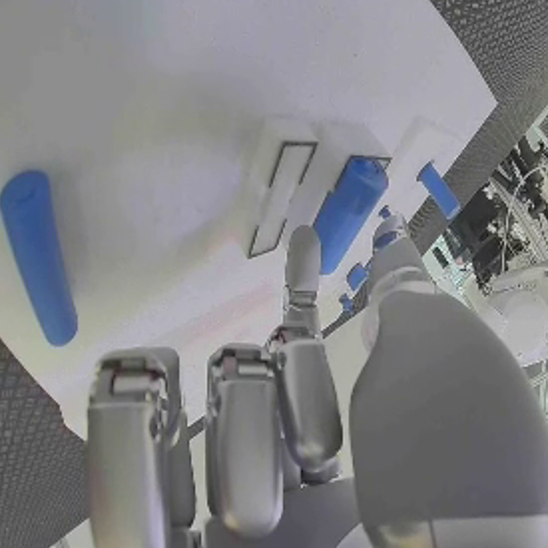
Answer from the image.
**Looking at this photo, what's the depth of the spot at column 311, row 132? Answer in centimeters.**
11.2

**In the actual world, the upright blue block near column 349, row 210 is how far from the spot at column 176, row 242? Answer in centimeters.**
8.4

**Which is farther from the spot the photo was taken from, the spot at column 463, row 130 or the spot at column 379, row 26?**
spot at column 463, row 130

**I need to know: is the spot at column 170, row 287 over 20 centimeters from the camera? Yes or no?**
No.

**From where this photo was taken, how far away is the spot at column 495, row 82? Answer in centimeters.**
17.8

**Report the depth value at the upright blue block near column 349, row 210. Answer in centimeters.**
13.2

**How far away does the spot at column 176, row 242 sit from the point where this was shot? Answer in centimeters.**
12.1

